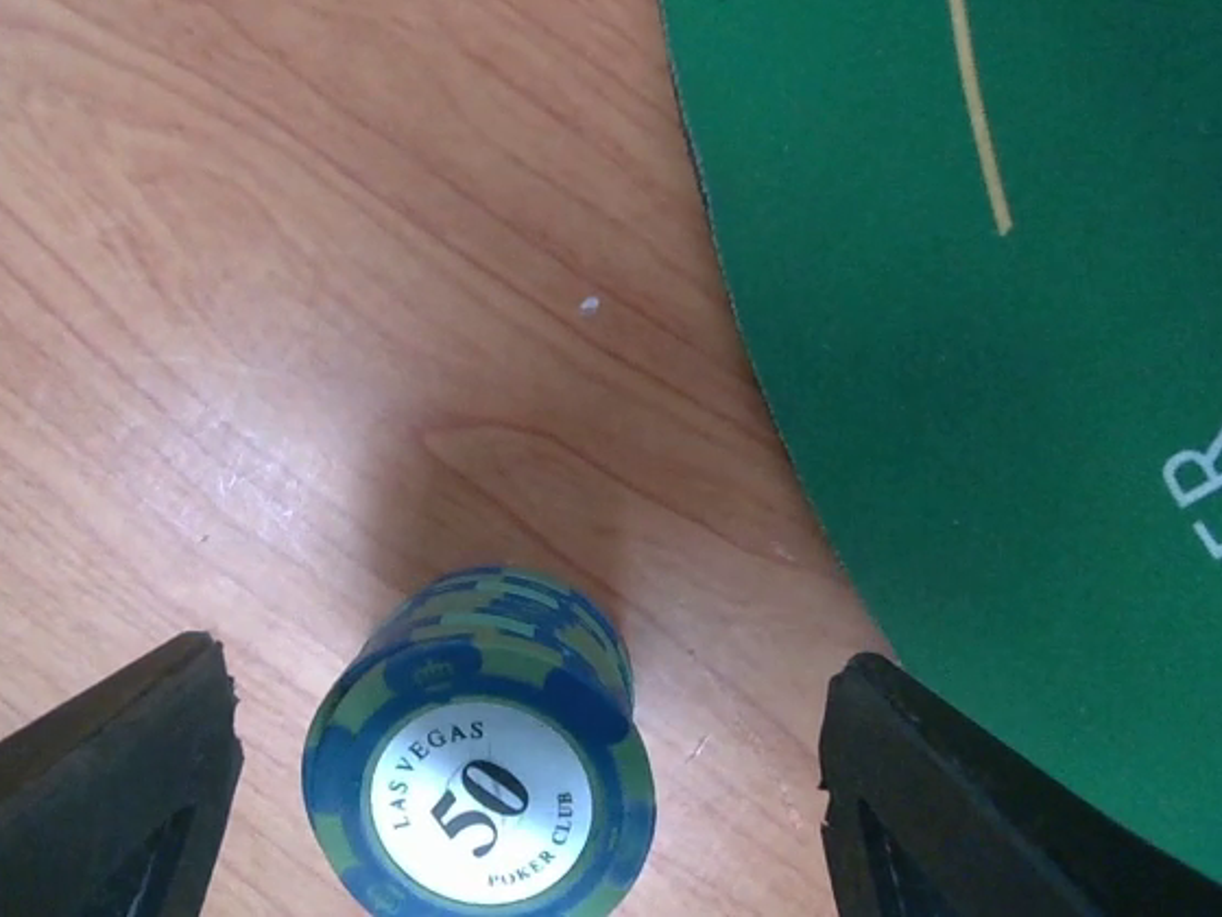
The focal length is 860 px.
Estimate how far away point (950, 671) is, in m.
0.121
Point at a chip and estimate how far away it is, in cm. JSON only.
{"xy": [478, 773], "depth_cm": 9.6}
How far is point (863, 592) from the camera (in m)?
0.120
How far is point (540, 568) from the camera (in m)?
0.125
